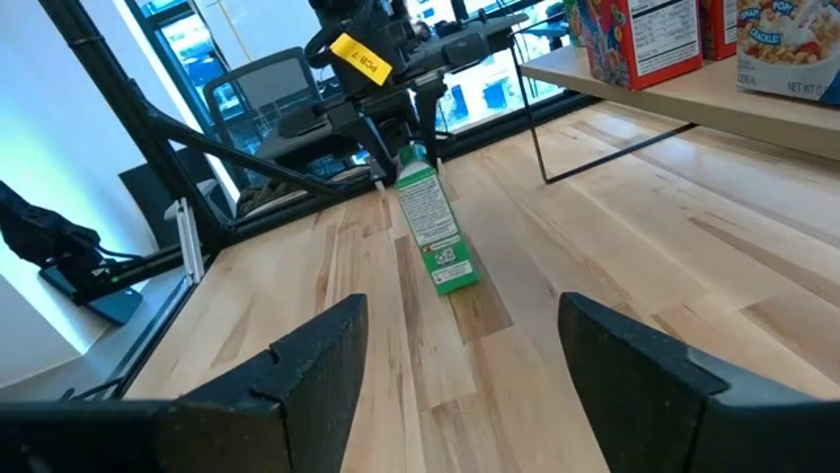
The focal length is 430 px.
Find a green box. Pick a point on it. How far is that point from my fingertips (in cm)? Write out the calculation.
Where the fingertips would meet: pixel (469, 309), depth ≈ 10.9 cm
Green box: pixel (427, 209), depth ≈ 36.2 cm
Ahead = object depth - fingertip depth = 36.2 - 10.9 = 25.3 cm
Right of the fingertips ≈ -1.1 cm
Down from the fingertips ≈ -4.2 cm
Total distance = sqrt(ahead^2 + right^2 + down^2) = sqrt(25.3^2 + (-1.1)^2 + (-4.2)^2) = 25.7 cm
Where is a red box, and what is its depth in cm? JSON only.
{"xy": [722, 51], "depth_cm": 25.1}
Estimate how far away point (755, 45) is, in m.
0.19
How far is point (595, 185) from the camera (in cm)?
48.4
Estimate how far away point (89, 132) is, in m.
3.15
